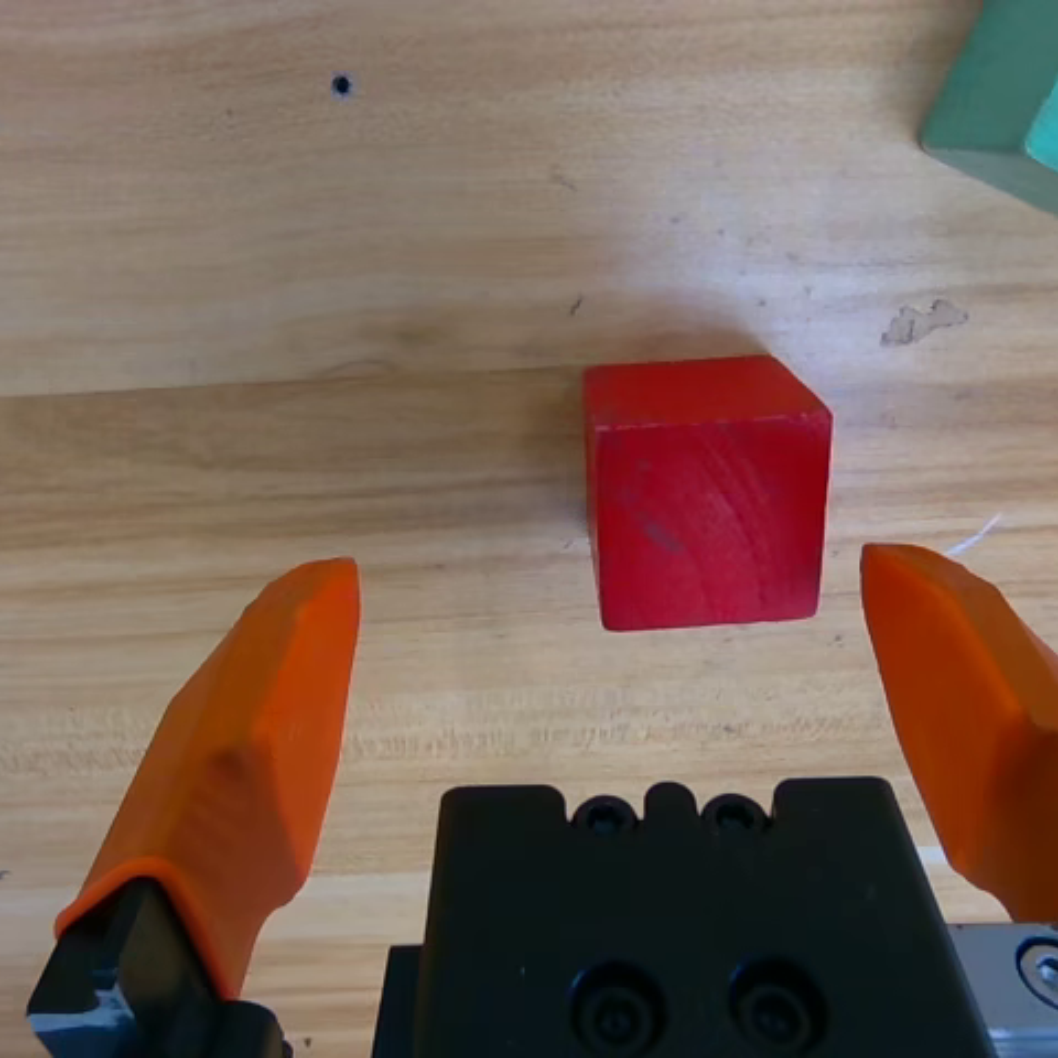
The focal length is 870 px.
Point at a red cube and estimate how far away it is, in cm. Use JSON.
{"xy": [706, 490], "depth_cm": 14.6}
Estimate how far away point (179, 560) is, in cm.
19.8
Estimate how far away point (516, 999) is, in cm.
6.3
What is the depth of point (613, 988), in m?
0.065
